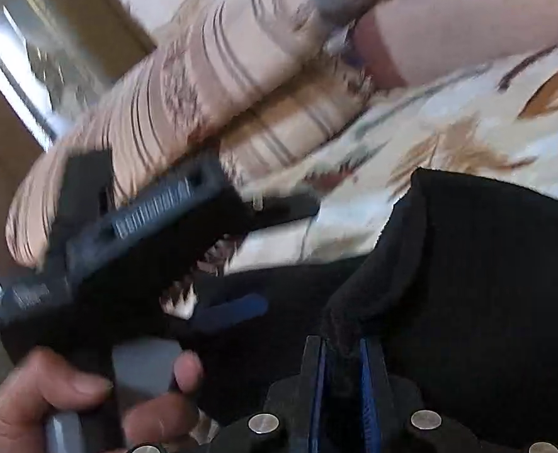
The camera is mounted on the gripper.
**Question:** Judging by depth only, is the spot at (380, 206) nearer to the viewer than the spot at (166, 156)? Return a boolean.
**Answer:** True

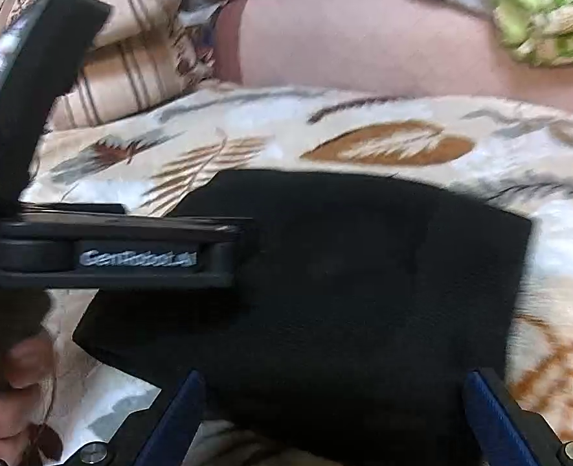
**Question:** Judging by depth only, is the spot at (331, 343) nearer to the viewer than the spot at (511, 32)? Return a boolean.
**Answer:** True

